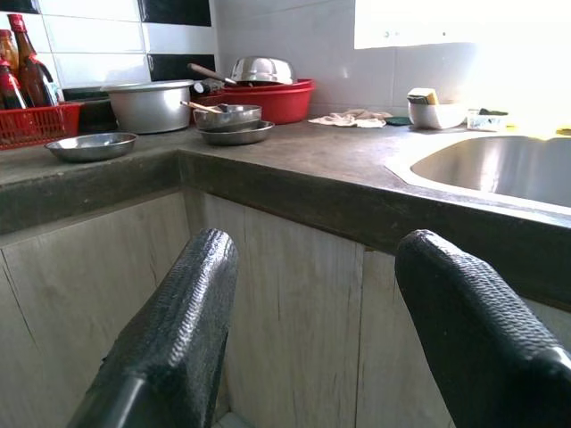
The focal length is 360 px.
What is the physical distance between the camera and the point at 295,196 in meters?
0.555

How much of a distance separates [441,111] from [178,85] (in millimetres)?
641

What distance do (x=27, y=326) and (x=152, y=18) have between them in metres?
1.026

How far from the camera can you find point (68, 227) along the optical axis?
24.94 inches

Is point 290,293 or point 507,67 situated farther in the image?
point 507,67

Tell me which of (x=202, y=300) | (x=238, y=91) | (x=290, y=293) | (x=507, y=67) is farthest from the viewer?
(x=238, y=91)

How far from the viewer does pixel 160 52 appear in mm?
1255

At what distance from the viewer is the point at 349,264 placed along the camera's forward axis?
545 mm

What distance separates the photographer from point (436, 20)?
88.4 centimetres

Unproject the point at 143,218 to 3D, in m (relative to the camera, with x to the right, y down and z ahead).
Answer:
(-0.288, 0.020, 0.732)

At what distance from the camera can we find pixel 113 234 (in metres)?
0.696

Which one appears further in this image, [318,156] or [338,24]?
[338,24]

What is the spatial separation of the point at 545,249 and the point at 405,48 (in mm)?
757

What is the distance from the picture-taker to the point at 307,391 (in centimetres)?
74.5

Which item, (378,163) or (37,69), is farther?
(37,69)

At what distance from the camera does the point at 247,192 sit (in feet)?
2.089

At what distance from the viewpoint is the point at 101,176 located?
65.3 cm

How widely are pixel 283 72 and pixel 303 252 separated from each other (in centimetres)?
59.2

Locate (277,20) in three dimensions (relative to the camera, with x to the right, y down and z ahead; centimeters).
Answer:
(-2.5, -62.0, 119.0)

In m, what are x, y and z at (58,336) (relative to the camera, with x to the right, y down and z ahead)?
(-0.419, 0.235, 0.666)

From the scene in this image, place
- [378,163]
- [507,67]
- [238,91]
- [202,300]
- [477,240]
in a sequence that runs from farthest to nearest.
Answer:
[238,91] > [507,67] > [378,163] > [477,240] > [202,300]

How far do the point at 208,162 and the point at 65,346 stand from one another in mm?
439

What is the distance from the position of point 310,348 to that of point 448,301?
0.658 meters
